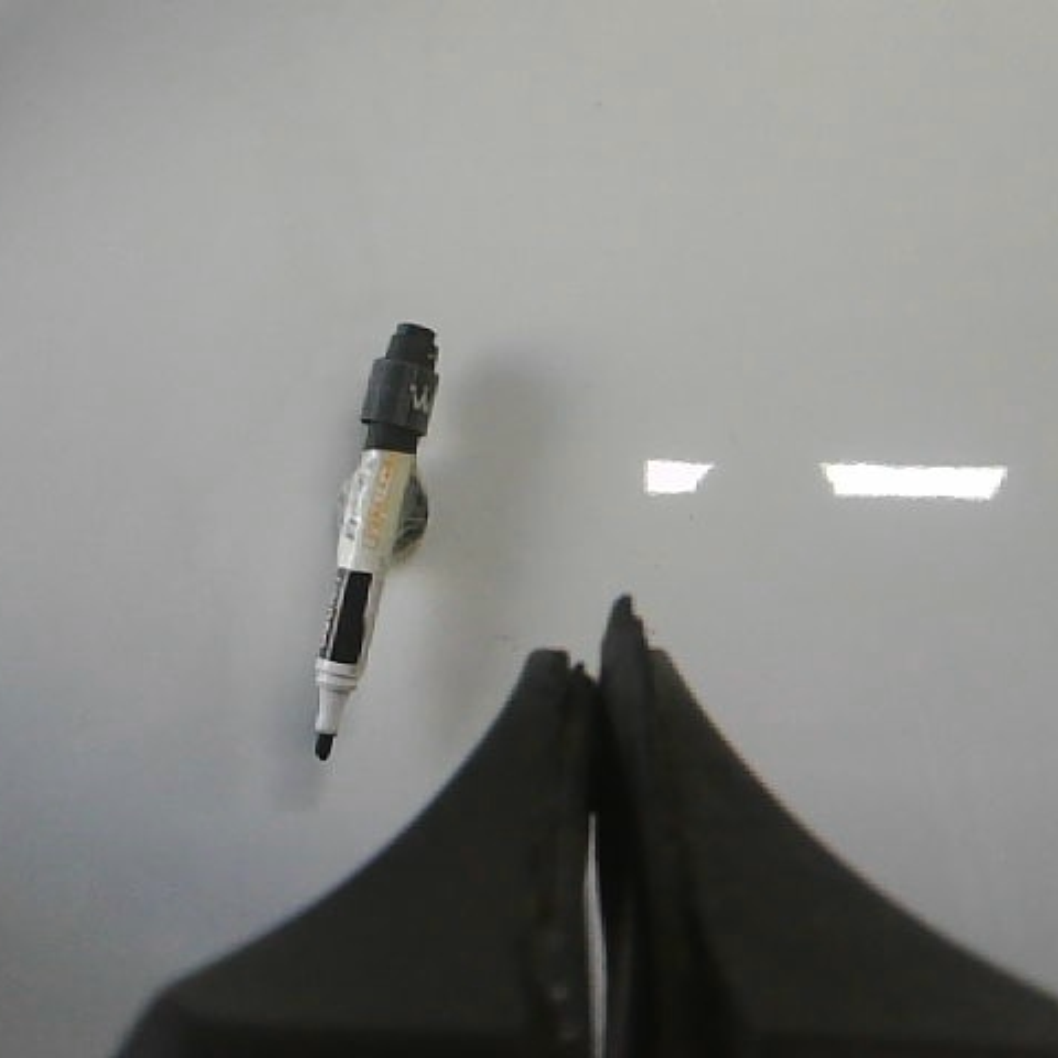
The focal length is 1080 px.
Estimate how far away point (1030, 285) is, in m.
0.375
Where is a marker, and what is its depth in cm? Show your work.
Pixel: (404, 384)
Edge pixels: (315, 751), (416, 326)
Span in the image = sqrt((416 - 315)**2 + (751 - 326)**2) = 437 px
Actual span ~ 13.8 cm
Depth = focal length * actual span / span in the image = 1080 * 13.8 / 437 = 34.1 cm
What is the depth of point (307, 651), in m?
0.359
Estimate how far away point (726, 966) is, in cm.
6.3
